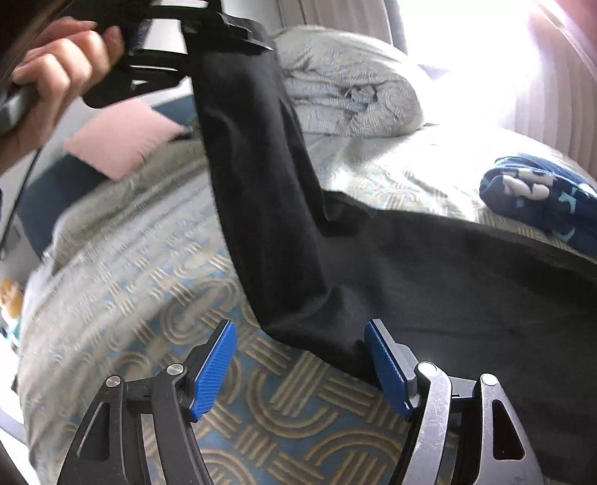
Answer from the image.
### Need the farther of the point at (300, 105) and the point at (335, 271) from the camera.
the point at (300, 105)

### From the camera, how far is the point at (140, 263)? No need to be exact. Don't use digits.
twenty-seven centimetres

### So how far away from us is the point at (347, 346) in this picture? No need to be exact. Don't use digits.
twelve centimetres

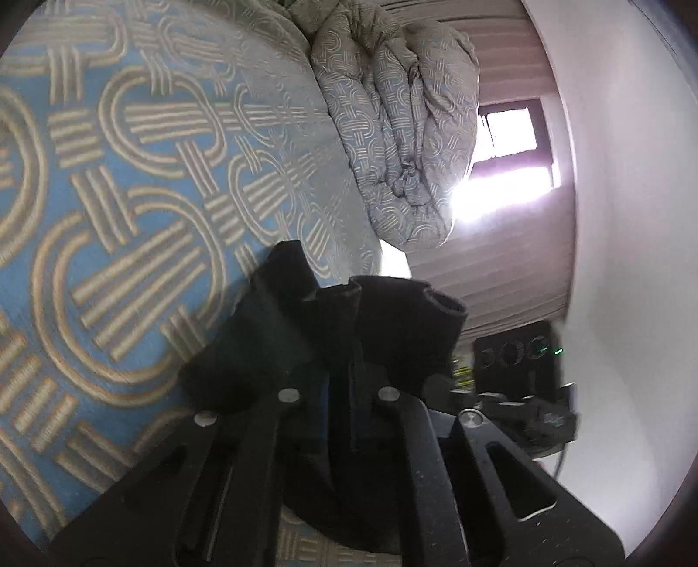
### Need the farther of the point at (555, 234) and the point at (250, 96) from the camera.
the point at (555, 234)

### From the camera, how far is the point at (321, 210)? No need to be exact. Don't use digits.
twenty-nine centimetres

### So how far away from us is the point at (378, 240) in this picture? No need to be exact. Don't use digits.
sixty-five centimetres

